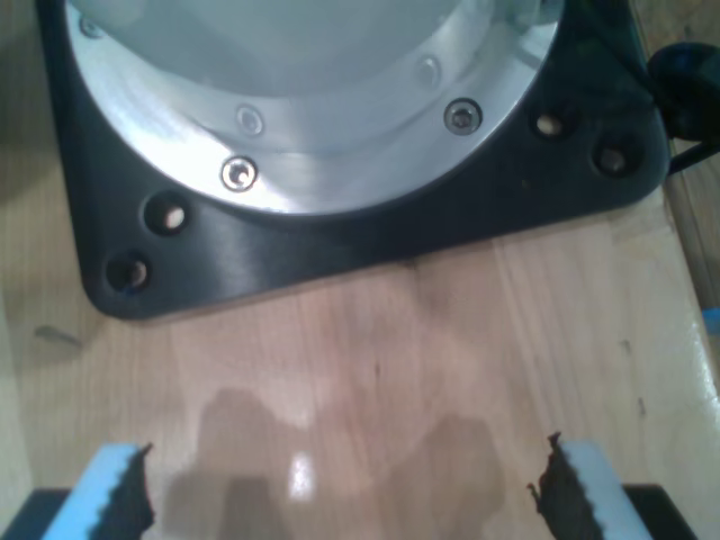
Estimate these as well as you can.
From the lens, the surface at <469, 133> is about fifteen centimetres away.
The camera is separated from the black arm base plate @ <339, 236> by sixteen centimetres.
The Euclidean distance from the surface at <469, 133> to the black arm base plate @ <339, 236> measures four centimetres.
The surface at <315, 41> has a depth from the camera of nine centimetres.
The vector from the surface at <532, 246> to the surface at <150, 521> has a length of ten centimetres.
